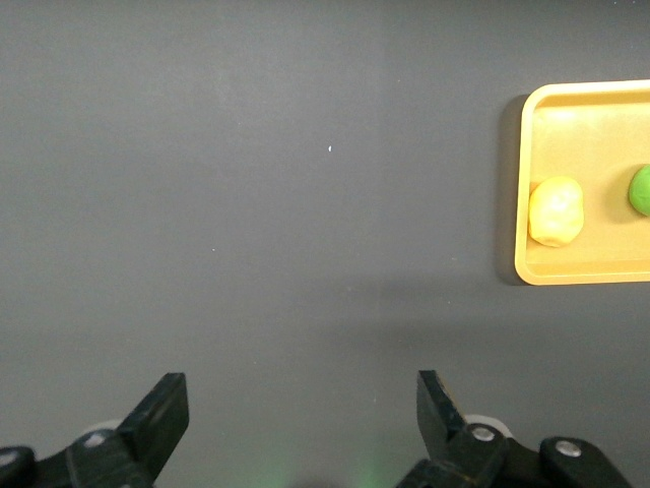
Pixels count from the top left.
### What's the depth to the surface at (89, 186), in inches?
Roughly 21.8 inches from the viewpoint.

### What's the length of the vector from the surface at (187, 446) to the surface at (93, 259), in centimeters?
Straight line: 32.9 centimeters.

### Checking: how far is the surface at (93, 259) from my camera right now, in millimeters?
About 572 millimeters from the camera.

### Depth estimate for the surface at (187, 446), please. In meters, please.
Around 0.628 meters.

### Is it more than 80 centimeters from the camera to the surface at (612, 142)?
Nope

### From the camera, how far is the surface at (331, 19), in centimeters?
Roughly 50.9 centimeters from the viewpoint.

